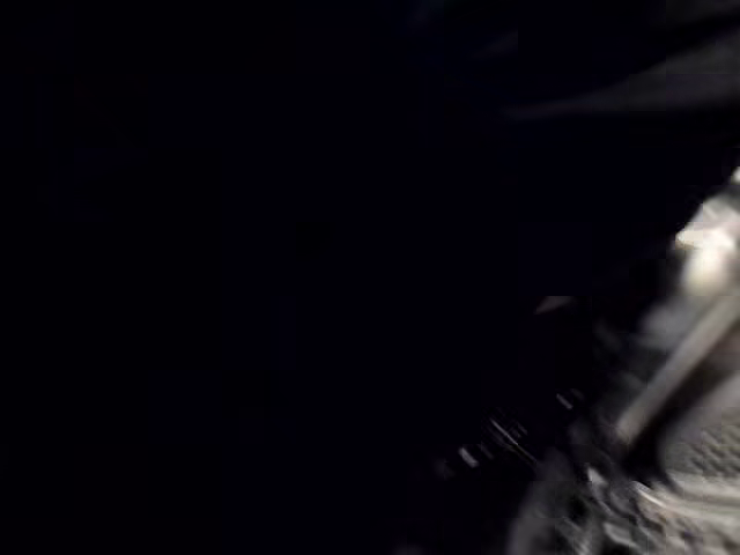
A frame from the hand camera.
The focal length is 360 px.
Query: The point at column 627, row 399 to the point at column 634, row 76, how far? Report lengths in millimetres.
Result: 55 mm.
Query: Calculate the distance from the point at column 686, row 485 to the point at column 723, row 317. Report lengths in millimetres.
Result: 63 mm.
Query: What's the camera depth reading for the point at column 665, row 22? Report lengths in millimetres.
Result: 57 mm.
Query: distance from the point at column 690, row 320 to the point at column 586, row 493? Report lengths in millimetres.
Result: 36 mm.
